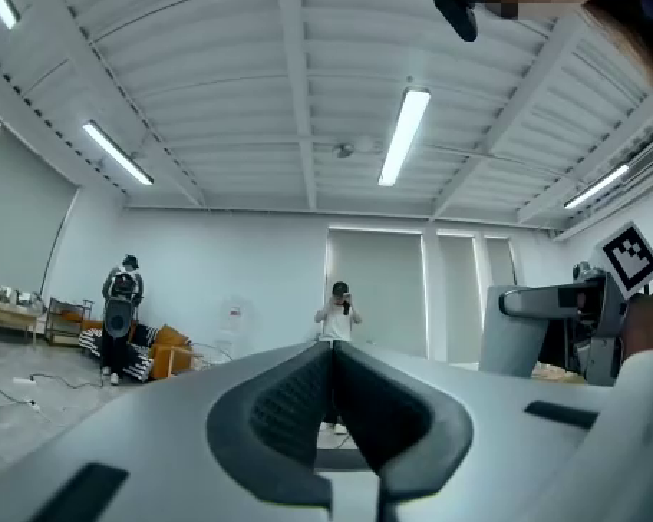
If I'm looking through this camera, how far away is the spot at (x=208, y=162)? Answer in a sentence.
Measured from the camera, the spot at (x=208, y=162) is 112.1 in away.
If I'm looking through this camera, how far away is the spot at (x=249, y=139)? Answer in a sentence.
Measured from the camera, the spot at (x=249, y=139) is 93.7 in away.
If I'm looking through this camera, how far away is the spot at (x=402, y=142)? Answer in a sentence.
Measured from the camera, the spot at (x=402, y=142) is 72.3 in away.
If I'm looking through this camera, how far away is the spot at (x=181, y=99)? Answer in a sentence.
Measured from the camera, the spot at (x=181, y=99) is 69.1 in away.
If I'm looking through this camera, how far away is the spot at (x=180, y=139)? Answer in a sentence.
Measured from the camera, the spot at (x=180, y=139) is 92.6 in away.
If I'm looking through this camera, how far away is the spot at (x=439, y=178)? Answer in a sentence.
Measured from the camera, the spot at (x=439, y=178) is 113.8 in away.
